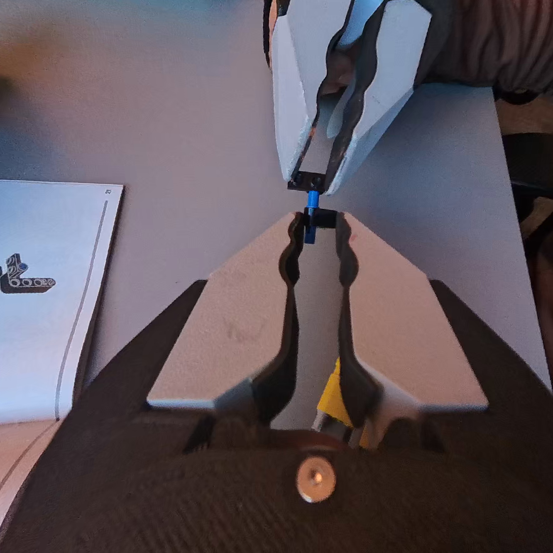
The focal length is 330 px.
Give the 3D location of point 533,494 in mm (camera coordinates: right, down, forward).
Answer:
(40, 33, 50)

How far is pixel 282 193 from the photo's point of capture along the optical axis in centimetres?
21.2

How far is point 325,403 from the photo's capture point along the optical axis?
160mm

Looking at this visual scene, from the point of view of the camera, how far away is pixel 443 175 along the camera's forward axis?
23.2 centimetres

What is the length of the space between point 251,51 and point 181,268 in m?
0.198

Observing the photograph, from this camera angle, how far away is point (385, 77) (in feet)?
0.440

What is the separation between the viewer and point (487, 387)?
0.210 ft

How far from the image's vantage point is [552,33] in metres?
0.237

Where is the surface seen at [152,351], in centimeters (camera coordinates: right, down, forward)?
(-2.6, 1.6, 8.0)

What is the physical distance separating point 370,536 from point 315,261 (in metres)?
0.156

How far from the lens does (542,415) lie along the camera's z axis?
5.8 cm

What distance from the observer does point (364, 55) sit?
141 mm

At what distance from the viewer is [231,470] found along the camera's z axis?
5.5 cm

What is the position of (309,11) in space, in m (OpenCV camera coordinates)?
(0.014, -0.109, 0.126)
